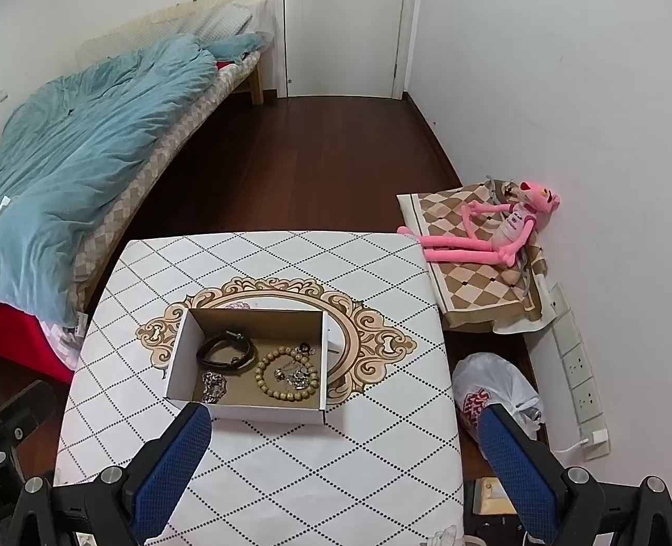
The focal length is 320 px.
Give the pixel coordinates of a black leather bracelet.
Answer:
(227, 353)

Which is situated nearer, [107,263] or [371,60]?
[107,263]

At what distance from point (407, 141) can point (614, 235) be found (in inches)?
57.65

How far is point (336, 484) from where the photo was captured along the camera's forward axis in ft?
1.007

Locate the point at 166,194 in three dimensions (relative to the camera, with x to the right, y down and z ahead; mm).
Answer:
(-827, -409, 1401)

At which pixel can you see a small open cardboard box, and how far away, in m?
(179,351), 0.344 m

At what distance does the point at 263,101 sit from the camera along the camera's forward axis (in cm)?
213.8

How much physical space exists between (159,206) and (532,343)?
1.592 metres

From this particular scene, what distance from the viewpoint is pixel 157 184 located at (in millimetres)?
1460

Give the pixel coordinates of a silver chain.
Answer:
(213, 386)

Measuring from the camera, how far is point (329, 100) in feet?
7.174

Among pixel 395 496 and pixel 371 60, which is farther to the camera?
pixel 371 60

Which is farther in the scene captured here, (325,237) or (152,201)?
(152,201)

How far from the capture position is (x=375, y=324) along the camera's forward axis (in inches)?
17.58

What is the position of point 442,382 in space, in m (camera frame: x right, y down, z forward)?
(0.141, 0.141, 0.390)

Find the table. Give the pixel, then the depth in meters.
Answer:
[294,481], 0.307 meters

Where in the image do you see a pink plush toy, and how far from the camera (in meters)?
(498, 231), 0.809 meters

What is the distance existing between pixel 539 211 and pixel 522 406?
1.648 feet

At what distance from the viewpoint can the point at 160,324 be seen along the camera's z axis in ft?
1.438

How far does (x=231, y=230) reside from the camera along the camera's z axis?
4.016ft

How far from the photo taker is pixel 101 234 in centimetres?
59.6

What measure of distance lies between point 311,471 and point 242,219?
1110 millimetres

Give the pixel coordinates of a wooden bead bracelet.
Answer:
(287, 374)
